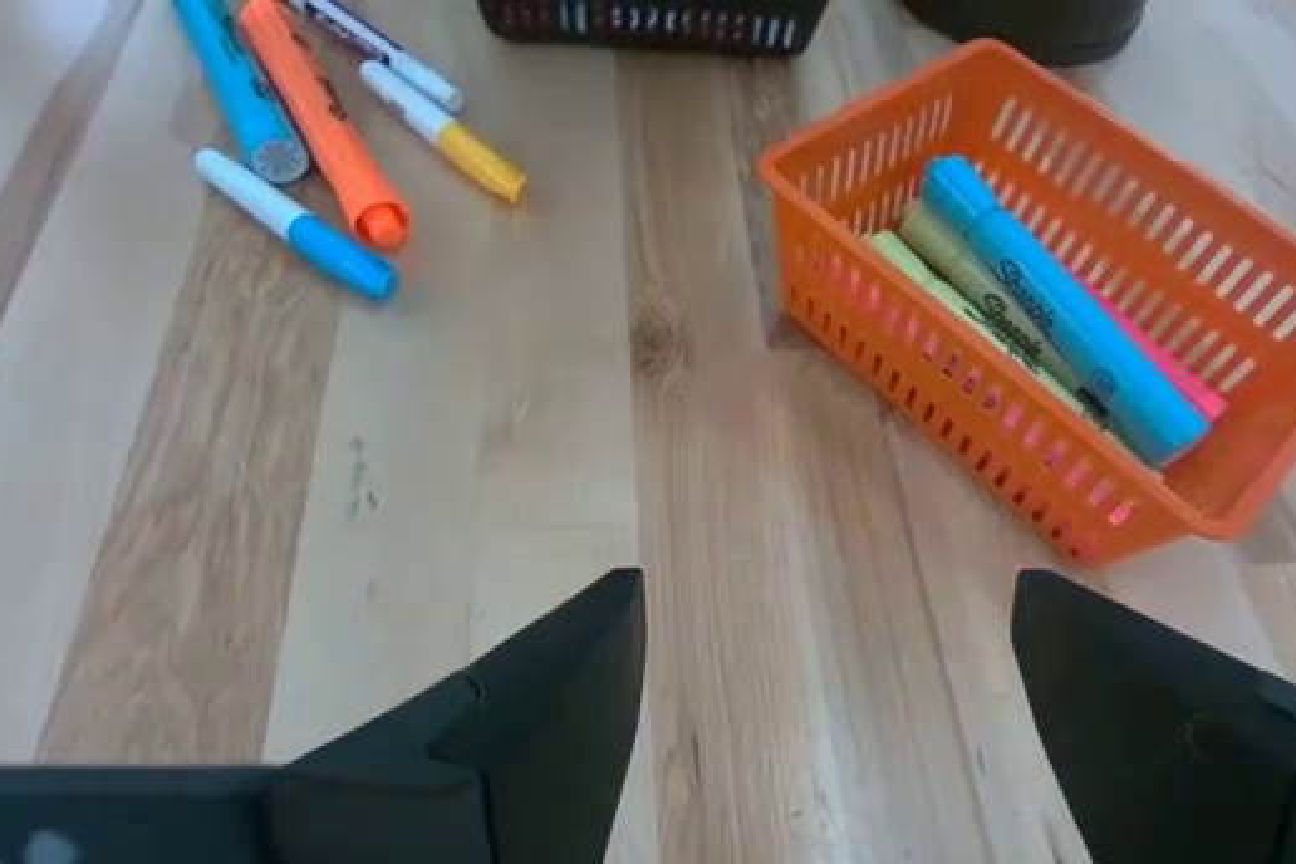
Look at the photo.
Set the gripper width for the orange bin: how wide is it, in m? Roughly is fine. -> 0.15 meters
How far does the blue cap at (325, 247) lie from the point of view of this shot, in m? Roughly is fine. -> 0.24 meters
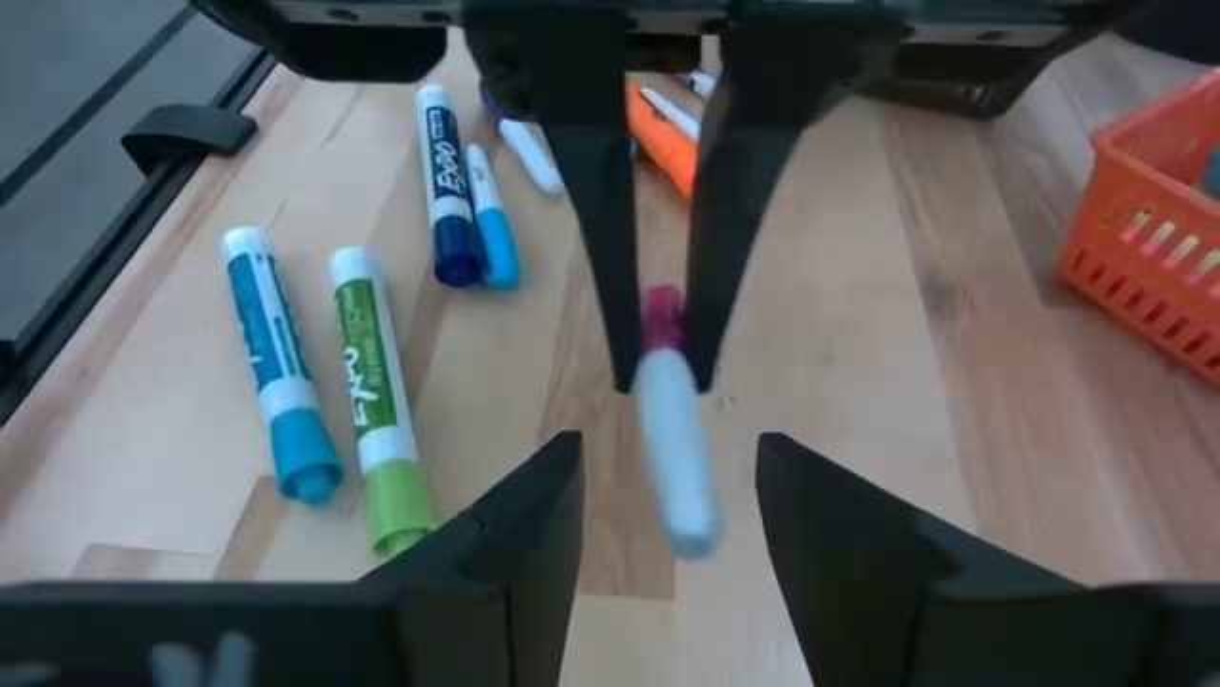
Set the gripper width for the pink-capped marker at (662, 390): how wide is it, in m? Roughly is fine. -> 0.01 meters
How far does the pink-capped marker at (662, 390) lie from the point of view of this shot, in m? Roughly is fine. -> 0.12 meters
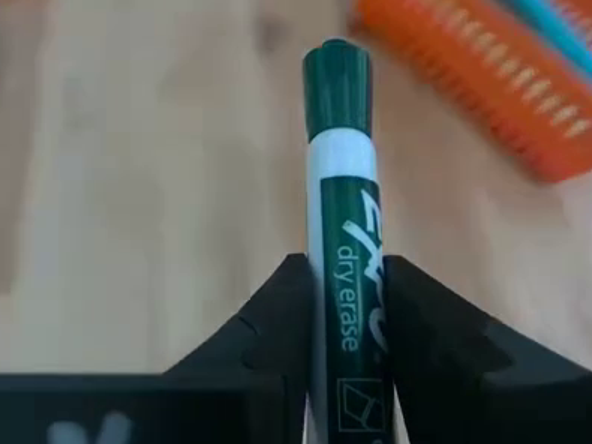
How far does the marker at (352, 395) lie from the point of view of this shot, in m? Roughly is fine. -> 0.08 meters
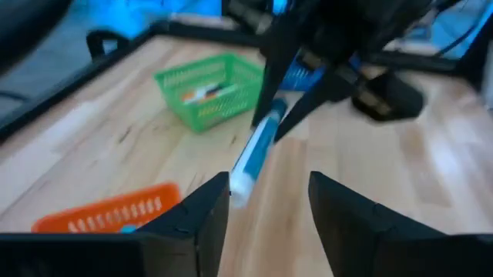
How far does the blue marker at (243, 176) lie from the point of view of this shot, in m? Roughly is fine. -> 0.15 meters
